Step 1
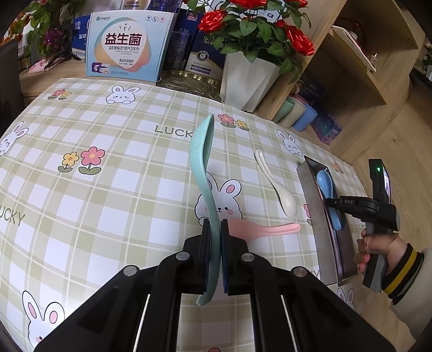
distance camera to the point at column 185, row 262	7.3 cm
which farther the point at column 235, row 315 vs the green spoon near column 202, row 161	The point at column 235, row 315
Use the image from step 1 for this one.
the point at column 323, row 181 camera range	31.4 cm
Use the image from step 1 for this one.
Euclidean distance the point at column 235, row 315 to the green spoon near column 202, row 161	18.3 cm
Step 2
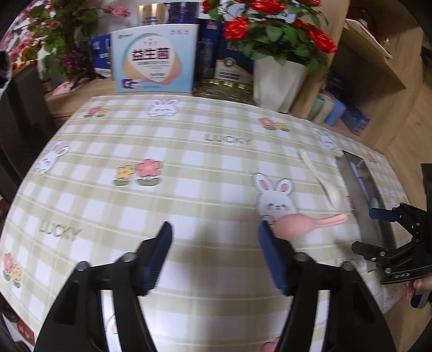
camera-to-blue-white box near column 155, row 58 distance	40.6 cm
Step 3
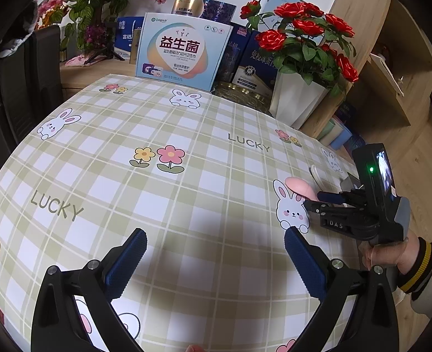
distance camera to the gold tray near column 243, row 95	58.9 cm
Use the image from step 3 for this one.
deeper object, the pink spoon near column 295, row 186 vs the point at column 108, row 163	The pink spoon near column 295, row 186
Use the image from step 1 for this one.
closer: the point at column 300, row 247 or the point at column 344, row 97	The point at column 300, row 247
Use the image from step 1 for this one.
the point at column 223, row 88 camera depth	46.7 cm
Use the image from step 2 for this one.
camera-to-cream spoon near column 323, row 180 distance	28.8 cm
